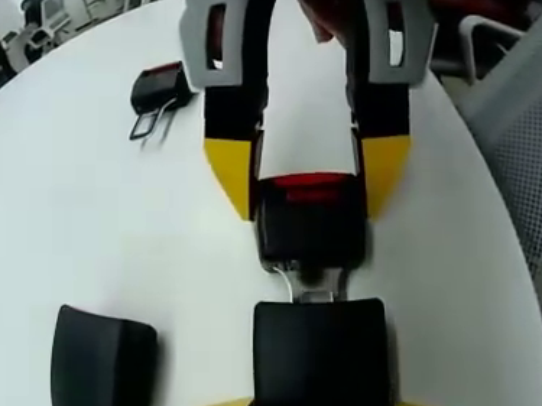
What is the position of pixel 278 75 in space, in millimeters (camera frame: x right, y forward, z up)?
(3, 237, 105)

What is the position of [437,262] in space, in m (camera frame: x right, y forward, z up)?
(0.084, 0.136, -0.028)

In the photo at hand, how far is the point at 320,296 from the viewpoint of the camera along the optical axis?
0.131m

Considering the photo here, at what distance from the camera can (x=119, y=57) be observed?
0.331m

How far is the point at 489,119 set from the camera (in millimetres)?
185

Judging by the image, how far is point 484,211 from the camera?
0.147 meters

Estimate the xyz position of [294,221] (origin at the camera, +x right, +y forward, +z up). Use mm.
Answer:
(10, 136, -8)

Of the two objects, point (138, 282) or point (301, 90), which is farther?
point (301, 90)

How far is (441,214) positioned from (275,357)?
118 mm

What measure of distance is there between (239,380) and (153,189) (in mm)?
126

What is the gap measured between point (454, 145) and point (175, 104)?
207 mm

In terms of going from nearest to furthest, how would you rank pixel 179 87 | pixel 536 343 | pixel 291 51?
pixel 536 343, pixel 179 87, pixel 291 51

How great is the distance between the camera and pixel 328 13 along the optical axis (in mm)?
126

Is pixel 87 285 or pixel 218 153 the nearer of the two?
pixel 218 153

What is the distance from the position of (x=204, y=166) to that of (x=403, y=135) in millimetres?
121

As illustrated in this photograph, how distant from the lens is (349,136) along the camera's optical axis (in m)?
0.189

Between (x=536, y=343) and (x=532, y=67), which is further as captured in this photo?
(x=532, y=67)

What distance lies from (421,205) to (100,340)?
17.4 centimetres

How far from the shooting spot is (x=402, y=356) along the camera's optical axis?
114 mm

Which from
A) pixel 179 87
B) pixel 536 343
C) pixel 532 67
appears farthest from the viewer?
pixel 179 87

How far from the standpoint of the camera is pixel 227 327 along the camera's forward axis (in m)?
0.134

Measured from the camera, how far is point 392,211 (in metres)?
0.155

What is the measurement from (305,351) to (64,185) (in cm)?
22.8
